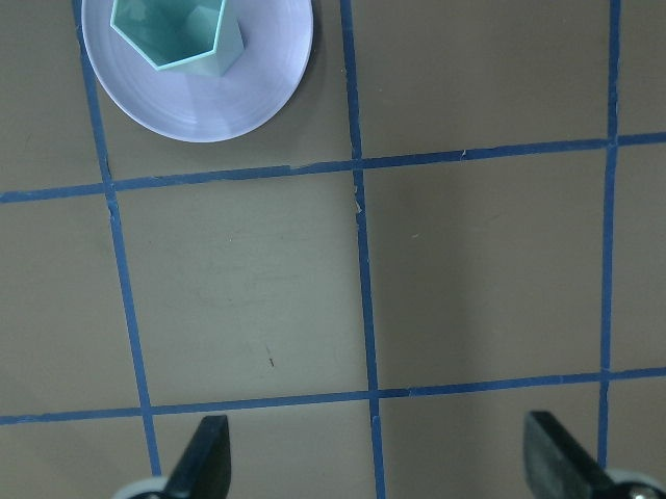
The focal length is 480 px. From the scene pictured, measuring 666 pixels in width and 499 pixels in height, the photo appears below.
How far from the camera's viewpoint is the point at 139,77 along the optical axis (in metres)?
0.441

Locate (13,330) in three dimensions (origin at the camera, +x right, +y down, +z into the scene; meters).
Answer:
(-0.336, 0.082, 0.500)

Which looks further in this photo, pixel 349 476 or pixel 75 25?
pixel 349 476

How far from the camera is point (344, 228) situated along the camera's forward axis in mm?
475

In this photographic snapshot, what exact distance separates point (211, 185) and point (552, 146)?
0.327 m

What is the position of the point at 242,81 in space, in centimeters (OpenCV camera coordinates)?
(-8.6, -15.7, 44.5)

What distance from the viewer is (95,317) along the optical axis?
1.629 feet

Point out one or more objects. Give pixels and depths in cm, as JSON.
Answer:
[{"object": "cup", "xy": [177, 30], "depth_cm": 43.3}]

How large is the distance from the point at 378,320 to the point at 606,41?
336 mm

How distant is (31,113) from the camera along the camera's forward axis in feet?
1.500

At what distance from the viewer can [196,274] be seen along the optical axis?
48.6cm

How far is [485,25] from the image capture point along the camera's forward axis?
43.6 cm

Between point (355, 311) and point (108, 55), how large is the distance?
1.085 feet

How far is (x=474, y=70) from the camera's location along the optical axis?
1.455 ft

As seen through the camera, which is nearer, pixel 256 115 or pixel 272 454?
pixel 256 115

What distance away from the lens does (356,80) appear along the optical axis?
44.7cm

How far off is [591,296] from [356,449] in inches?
11.46

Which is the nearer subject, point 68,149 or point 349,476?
point 68,149
